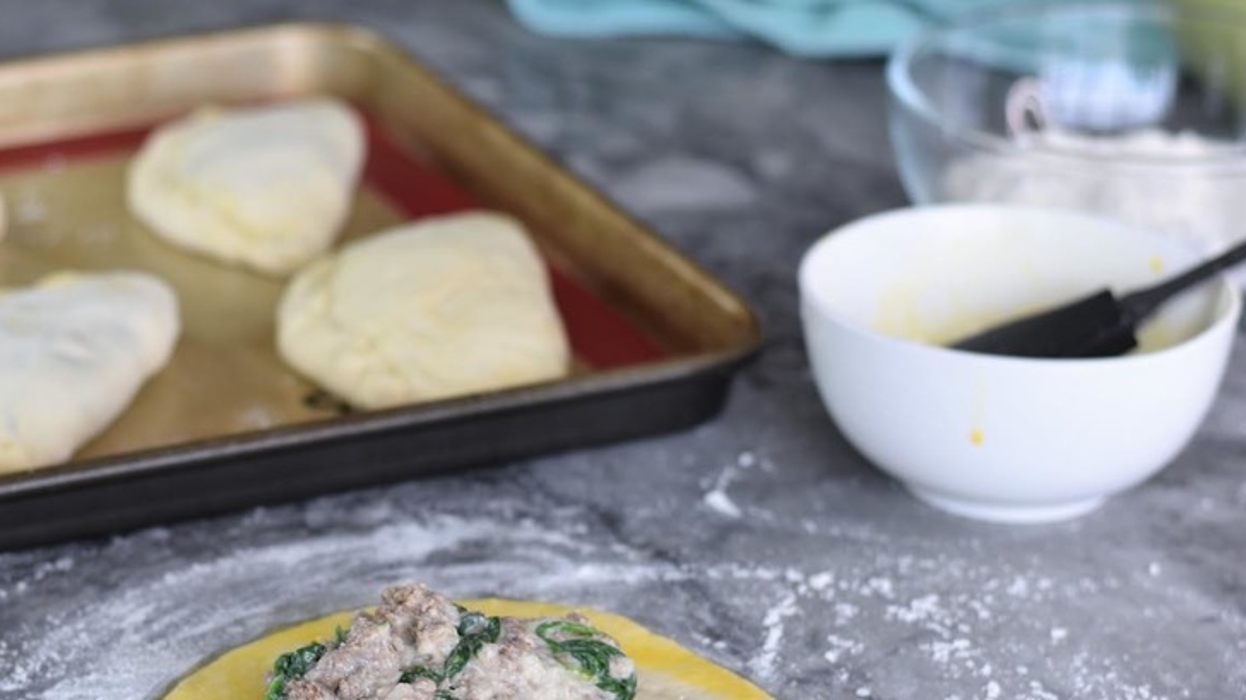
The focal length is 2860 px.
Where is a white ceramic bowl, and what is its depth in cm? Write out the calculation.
Location: (1003, 399)
Endpoints: (805, 317), (1212, 396)
Size in the image = √((1212 - 805)² + (396 - 317)²) = 415 px
True size ≈ 12.4 cm
Distance = focal length × true size / size in the image = 2860 × 12.4 / 415 = 85.5 cm
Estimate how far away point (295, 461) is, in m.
0.85
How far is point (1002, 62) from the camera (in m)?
1.07
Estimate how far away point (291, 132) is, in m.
1.08
